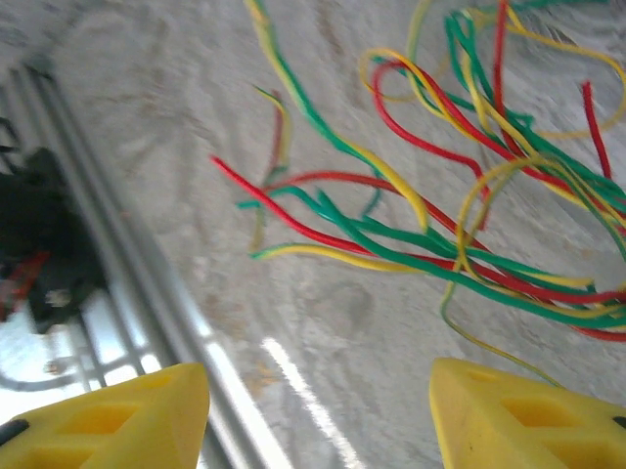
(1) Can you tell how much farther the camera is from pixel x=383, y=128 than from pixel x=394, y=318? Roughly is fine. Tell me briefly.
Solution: Around 41 mm deeper.
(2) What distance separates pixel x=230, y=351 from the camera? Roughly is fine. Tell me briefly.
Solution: The depth is 223 mm.
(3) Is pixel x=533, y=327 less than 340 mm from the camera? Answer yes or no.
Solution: Yes
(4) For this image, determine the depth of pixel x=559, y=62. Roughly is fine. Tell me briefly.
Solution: Approximately 201 mm.
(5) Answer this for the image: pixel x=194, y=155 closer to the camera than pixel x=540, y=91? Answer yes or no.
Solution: No
